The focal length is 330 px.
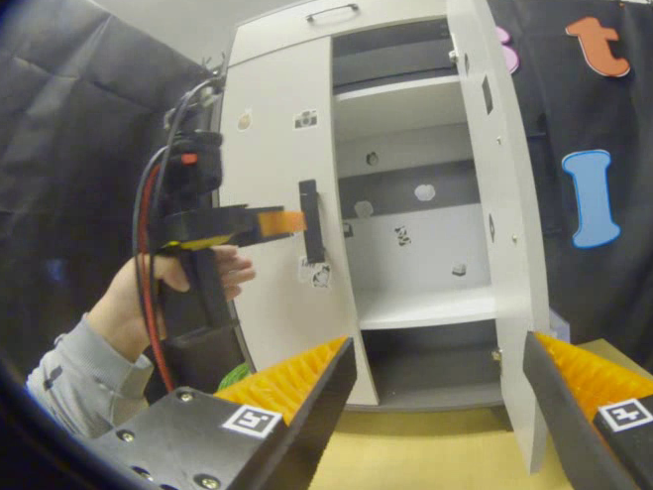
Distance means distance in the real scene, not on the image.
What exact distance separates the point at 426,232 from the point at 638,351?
831 millimetres

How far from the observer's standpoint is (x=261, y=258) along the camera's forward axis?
539 mm

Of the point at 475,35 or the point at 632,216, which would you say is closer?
the point at 475,35

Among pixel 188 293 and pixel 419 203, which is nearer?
pixel 188 293

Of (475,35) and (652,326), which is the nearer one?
(475,35)

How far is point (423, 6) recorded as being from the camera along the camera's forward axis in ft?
1.322

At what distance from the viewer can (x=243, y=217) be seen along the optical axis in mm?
316

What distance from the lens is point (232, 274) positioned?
0.395 m

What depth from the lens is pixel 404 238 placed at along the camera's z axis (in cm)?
76.1

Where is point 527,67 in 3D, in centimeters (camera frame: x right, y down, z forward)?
(49.1, -53.1, 58.2)

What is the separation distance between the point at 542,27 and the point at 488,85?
28.47 inches

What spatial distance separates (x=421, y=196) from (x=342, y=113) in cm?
30.7

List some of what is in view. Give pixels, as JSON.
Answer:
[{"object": "handle", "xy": [310, 220]}]

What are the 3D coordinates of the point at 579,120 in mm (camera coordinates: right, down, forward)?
(608, -351, 542)

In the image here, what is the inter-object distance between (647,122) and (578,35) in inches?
13.74

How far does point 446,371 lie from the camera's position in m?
0.644

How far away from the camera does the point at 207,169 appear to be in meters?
0.318

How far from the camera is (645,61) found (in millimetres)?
369
